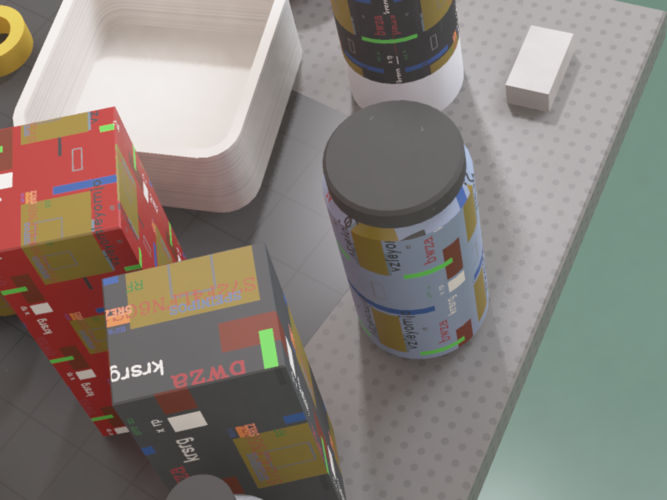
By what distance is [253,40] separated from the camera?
3.087 ft

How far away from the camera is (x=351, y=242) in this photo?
69.8 cm

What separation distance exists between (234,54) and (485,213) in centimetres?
22.0

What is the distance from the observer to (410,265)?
69.9 cm

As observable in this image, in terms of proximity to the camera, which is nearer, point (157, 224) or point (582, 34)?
point (157, 224)

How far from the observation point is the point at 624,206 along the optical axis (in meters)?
1.636

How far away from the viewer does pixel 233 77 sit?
3.036ft

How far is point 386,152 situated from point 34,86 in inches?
11.55

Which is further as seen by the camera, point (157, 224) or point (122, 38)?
point (122, 38)

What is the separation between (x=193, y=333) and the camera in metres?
0.589

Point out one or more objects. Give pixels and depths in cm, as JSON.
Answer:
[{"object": "jar", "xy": [407, 227], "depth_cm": 67.8}, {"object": "bin", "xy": [176, 87], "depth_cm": 92.9}]

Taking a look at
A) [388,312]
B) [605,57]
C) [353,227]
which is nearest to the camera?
[353,227]

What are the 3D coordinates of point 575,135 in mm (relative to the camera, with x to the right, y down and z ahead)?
(153, -72, 860)

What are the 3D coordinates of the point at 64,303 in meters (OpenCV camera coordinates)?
(-0.133, 0.027, 0.672)

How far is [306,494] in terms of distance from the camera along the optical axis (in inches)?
26.98

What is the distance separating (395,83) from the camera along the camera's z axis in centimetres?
85.3

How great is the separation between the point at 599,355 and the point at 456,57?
74.5 cm

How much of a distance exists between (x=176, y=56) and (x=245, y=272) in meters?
0.379
